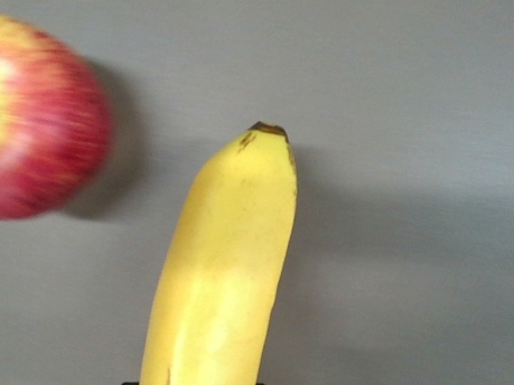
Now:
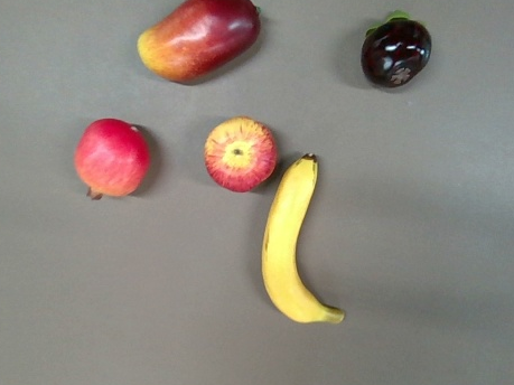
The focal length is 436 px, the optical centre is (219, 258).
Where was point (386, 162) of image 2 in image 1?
[382, 120]
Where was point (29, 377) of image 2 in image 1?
out of view
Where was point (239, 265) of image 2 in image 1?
[85, 382]
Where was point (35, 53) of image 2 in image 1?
out of view
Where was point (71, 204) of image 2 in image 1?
out of view
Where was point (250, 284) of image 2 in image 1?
out of view
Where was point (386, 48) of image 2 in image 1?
out of view
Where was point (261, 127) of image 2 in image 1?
[34, 32]
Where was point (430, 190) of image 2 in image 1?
[490, 176]
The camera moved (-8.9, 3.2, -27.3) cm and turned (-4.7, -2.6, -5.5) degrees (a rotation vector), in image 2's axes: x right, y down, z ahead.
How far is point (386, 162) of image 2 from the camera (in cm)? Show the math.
Match in image 1: (382, 120)
Lens distortion: small
Without the rotation = (382, 120) rotated by (4.7, 2.6, 5.5) degrees = (425, 95)
Disparity in y = 95 - 162 = -67 px
Pixels from centre = 95 - 258 = -163 px
Depth = (focal length * move down - pixels from centre * move ahead) / disparity = (436 * 3.2 - (-163) * (-27.3)) / (-67) = (1395.2 - 4449.9) / (-67) = -3054.7 / (-67) = 45.6 cm
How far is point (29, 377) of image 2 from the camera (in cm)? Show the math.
Match in image 1: out of view, so can't triangulate
Depth ≈ 58.9 cm
